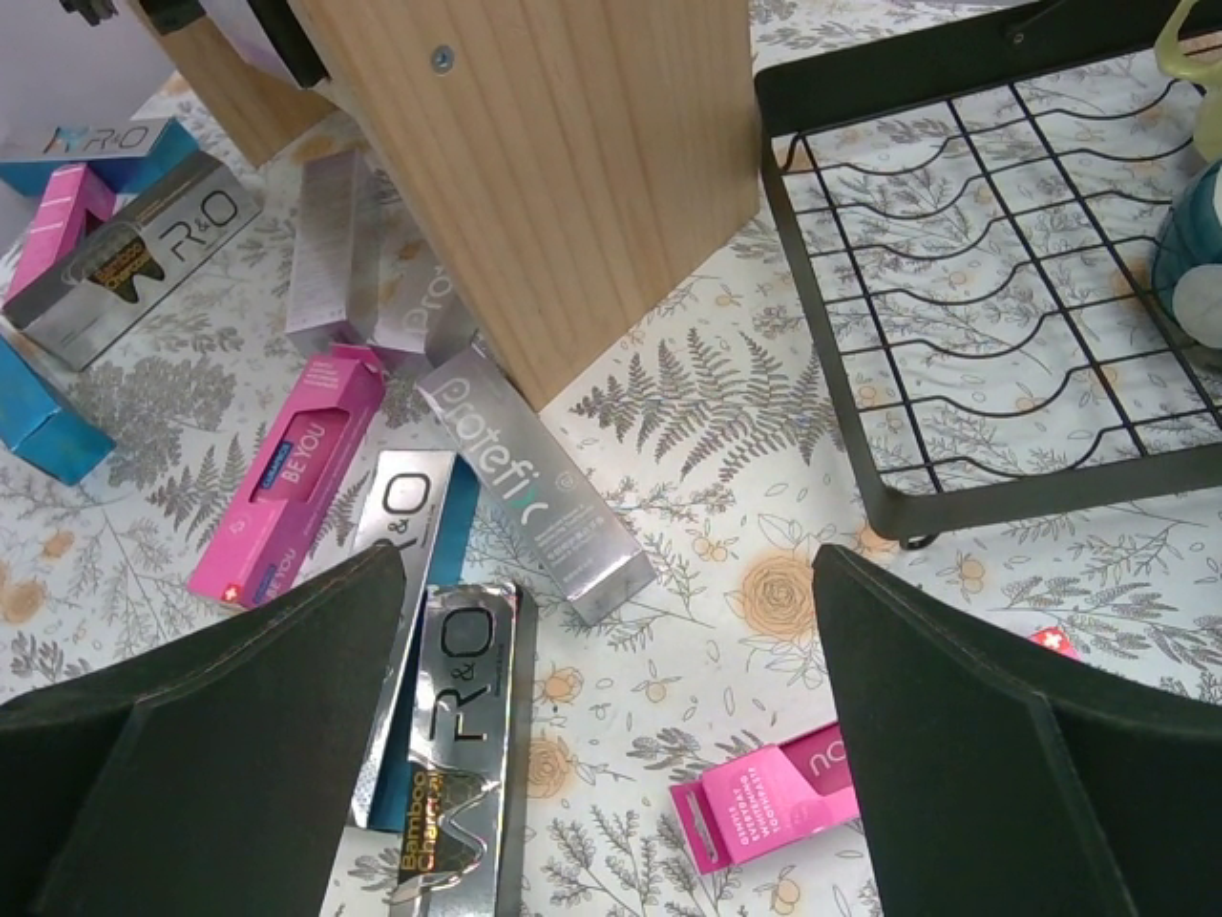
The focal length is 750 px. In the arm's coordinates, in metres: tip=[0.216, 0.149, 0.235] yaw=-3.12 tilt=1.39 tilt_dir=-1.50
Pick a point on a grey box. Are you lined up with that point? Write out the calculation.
Grey box: at (592, 554)
Spot straight below the gripper: (719, 746)
Error right in the picture ≈ -0.050 m
Error up in the picture ≈ 0.081 m
Picture right, in the arm's axes = (cos(yaw), sin(yaw)) = (cos(-3.12), sin(-3.12)) = (-1.000, -0.022)
Picture up, in the arm's axes = (-sin(yaw), cos(yaw)) = (0.022, -1.000)
Move = error right * picture right + error up * picture up = -0.050 * (-1.000, -0.022) + 0.081 * (0.022, -1.000) = (0.052, -0.080) m
New position = tip + move = (0.216, 0.149) + (0.052, -0.080) = (0.268, 0.069) m
Length of the move = sqrt(0.052^2 + (-0.080)^2) = 0.095 m
Lined up (within 0.02 m)? 0.095 >= 0.02, so no
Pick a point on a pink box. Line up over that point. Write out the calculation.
Pink box: at (256, 553)
Spot straight below the gripper: (719, 746)
Error right in the picture ≈ -0.239 m
Error up in the picture ≈ 0.099 m
Picture right, in the arm's axes = (cos(yaw), sin(yaw)) = (cos(-3.12), sin(-3.12)) = (-1.000, -0.022)
Picture up, in the arm's axes = (-sin(yaw), cos(yaw)) = (0.022, -1.000)
Move = error right * picture right + error up * picture up = -0.239 * (-1.000, -0.022) + 0.099 * (0.022, -1.000) = (0.241, -0.094) m
New position = tip + move = (0.216, 0.149) + (0.241, -0.094) = (0.457, 0.055) m
Length of the move = sqrt(0.241^2 + (-0.094)^2) = 0.259 m
Lined up already (within 0.02 m)? 0.259 >= 0.02, so no
